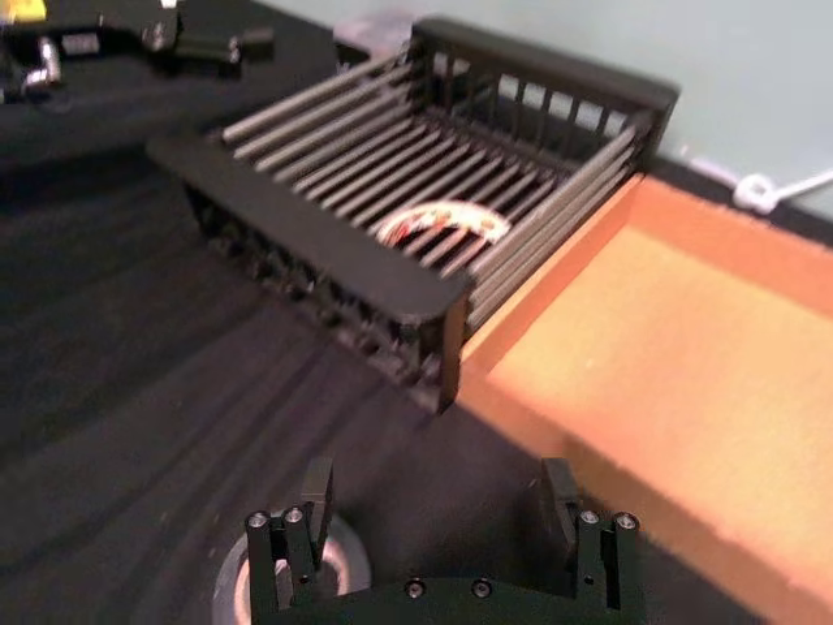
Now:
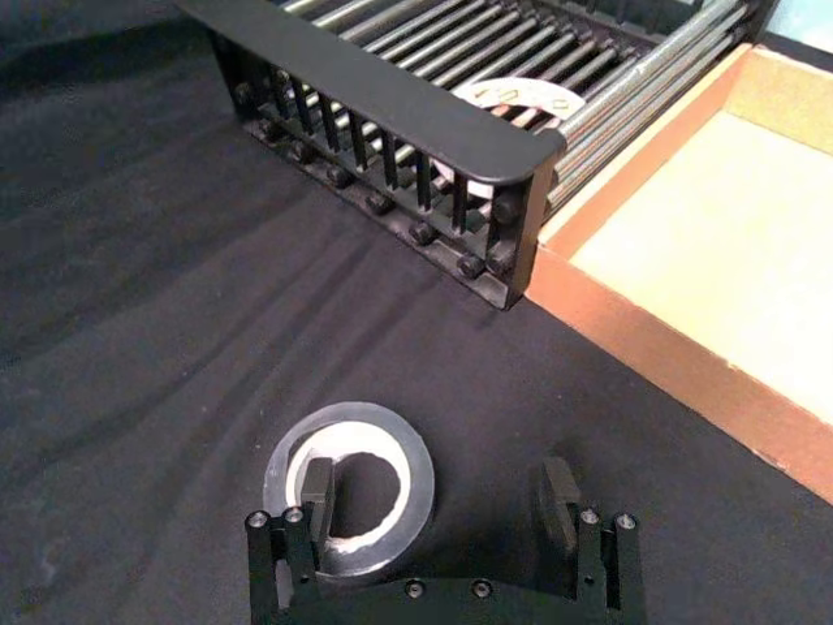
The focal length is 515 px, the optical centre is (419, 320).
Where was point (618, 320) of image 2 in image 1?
[532, 425]
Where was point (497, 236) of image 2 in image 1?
[427, 351]
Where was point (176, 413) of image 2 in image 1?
[135, 523]
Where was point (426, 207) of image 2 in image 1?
[368, 322]
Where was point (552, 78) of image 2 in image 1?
[481, 200]
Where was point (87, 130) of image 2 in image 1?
[61, 247]
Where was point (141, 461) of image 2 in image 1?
[99, 573]
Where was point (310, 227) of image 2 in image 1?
[265, 338]
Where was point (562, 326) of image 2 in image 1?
[489, 427]
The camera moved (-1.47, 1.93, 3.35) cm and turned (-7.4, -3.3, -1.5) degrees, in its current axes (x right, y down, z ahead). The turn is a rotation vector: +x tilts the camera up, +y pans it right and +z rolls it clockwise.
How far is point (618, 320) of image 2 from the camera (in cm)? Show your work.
Match in image 1: (532, 425)
Lens distortion: small
Corrected for the turn = (532, 425) rotated by (7.4, 3.3, 1.5) degrees = (559, 361)
Disparity in x = 559 - 618 = -59 px
Pixels from centre = 559 - 419 = 140 px
Depth = (focal length · move right - pixels from centre · move ahead) / disparity = (515 · (-1.47) - 140 · 3.35) / (-59) = (-757.05 - 469) / (-59) = -1226.05 / (-59) = 20.8 cm
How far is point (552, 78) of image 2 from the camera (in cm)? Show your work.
Match in image 1: (481, 200)
Lens distortion: small
Corrected for the turn = (481, 200) rotated by (7.4, 3.3, 1.5) degrees = (519, 128)
Disparity in y = 128 - 78 = 50 px
Pixels from centre = 128 - 320 = -192 px
Depth = (focal length · move down - pixels from centre · move ahead) / disparity = (515 · 1.93 - (-192) · 3.35) / 50 = (993.95 - (-643.2)) / 50 = 1637.15 / 50 = 32.7 cm
